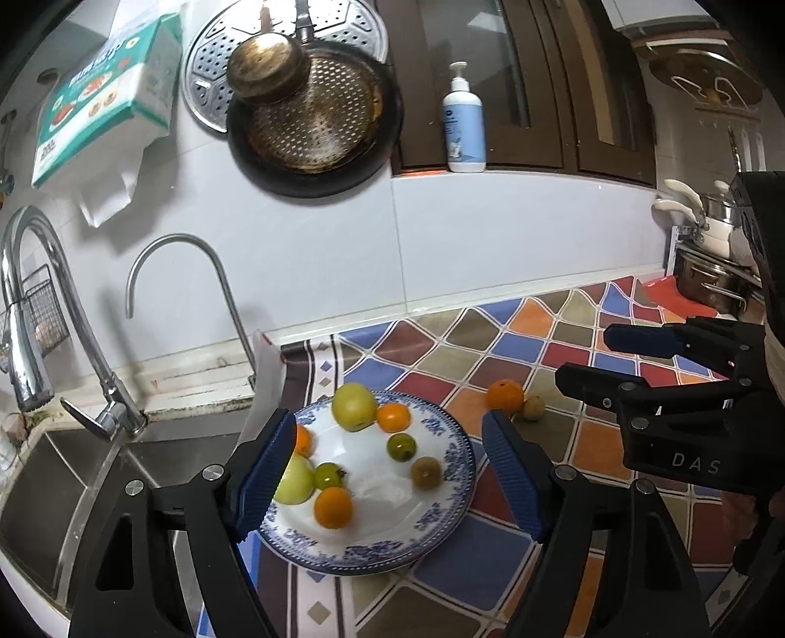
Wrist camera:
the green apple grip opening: 4.8 cm
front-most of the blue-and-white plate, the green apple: The blue-and-white plate
